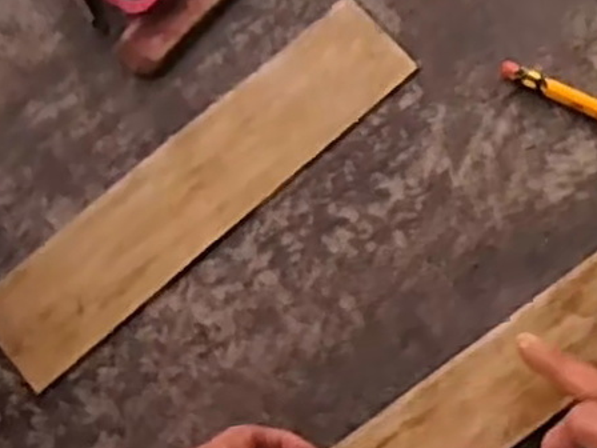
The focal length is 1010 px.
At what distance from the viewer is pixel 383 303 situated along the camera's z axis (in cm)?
53.0

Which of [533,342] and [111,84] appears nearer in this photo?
[533,342]

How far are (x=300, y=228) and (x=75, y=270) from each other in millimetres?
123

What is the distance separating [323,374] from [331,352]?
0.012 metres

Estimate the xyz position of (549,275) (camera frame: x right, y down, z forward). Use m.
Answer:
(0.131, 0.027, 0.526)

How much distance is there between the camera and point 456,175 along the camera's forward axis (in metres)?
0.542

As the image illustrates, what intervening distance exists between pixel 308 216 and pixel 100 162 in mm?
122

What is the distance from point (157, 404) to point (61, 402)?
0.052 metres

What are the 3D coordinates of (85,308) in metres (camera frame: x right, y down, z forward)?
(-0.114, 0.045, 0.544)

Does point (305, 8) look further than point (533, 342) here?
Yes

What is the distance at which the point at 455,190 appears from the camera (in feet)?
1.774

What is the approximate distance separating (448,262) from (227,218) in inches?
4.77

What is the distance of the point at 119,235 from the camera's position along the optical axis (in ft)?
1.790

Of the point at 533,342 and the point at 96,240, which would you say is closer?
the point at 533,342

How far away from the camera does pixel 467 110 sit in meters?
0.546

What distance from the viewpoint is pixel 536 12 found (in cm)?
55.8

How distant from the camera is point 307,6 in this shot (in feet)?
1.881

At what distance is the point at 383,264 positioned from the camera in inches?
21.09

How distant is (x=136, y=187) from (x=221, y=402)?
125mm

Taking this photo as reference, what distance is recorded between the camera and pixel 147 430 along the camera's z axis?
0.528 meters

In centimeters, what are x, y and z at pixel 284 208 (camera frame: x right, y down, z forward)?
(-0.8, -0.8, 54.7)
